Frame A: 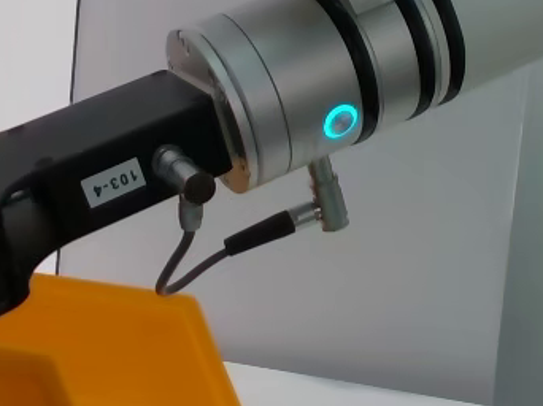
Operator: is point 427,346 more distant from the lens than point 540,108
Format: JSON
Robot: {"value": false}
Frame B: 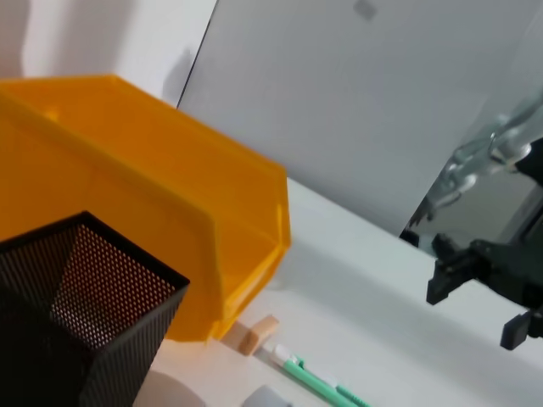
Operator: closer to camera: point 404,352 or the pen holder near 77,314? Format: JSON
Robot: {"value": "pen holder near 77,314"}
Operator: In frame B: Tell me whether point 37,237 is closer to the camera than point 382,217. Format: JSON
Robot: {"value": true}
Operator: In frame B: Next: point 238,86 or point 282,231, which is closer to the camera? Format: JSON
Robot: {"value": "point 282,231"}
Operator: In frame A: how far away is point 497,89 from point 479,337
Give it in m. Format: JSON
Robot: {"value_m": 0.209}
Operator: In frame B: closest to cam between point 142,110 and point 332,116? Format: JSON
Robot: {"value": "point 142,110"}
